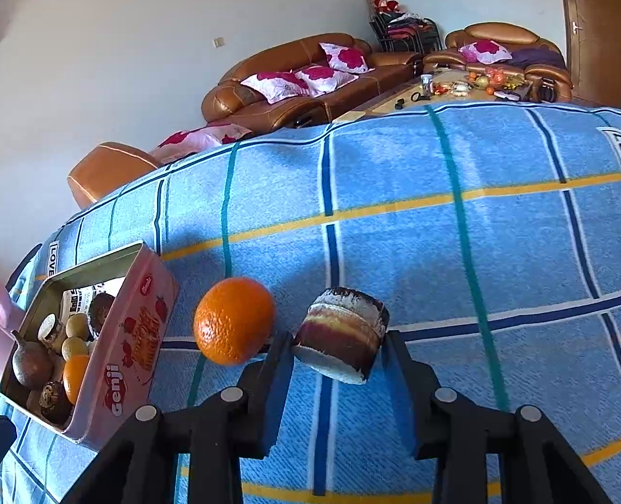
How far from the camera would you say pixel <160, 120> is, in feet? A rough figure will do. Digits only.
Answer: 6
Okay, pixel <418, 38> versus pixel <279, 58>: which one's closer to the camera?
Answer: pixel <279, 58>
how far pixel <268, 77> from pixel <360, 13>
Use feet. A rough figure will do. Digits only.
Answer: 7
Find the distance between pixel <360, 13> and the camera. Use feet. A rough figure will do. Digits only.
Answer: 9
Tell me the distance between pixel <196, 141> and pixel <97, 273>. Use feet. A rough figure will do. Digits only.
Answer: 4
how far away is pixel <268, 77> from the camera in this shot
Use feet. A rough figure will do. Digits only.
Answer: 6
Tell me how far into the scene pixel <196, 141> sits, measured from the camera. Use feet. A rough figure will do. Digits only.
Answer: 4
